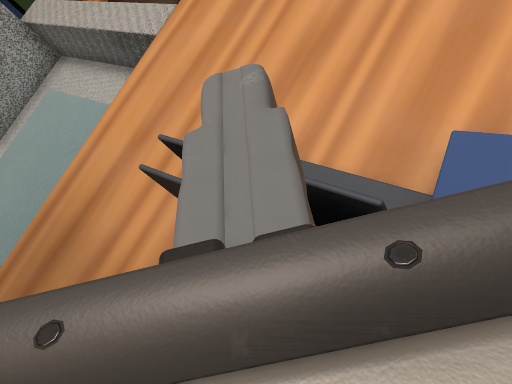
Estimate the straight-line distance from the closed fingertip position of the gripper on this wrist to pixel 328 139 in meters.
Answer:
0.21

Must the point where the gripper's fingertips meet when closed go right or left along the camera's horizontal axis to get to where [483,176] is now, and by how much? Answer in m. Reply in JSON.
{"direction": "right", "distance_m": 0.129}

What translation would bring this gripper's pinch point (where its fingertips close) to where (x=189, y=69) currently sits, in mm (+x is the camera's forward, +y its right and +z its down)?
(316, -62, -92)

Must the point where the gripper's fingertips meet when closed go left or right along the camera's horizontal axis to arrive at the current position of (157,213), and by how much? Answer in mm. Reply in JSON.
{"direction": "left", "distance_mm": 78}

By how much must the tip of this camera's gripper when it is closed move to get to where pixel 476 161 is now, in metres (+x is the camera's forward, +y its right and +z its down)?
(0.111, 0.128, 0.014)

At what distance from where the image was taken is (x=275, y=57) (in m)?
0.42

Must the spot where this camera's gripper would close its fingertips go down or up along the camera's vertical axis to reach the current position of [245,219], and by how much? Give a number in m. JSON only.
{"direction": "down", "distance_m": 0.036}

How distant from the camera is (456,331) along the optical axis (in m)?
0.05

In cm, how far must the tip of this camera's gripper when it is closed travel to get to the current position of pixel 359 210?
11.0

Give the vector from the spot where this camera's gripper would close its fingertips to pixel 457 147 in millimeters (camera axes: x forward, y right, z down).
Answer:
(120, 122, 5)

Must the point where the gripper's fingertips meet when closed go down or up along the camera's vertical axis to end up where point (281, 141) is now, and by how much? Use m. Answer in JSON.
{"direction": "down", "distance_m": 0.019}

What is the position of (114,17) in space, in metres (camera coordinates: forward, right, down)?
(0.761, -0.231, -0.285)

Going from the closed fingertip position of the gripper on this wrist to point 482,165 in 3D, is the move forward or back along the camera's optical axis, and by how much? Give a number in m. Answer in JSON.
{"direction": "forward", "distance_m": 0.109}

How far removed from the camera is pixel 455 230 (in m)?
0.06

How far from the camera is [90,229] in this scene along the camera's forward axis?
1.385ft

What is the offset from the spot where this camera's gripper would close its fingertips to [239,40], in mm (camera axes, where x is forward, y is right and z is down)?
(301, -11, -116)

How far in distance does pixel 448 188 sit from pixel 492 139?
3.8 centimetres

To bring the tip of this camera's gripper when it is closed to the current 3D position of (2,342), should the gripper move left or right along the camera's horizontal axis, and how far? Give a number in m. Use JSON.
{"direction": "left", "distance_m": 0.032}

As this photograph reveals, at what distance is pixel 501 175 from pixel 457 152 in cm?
2.8

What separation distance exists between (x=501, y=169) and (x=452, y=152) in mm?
28
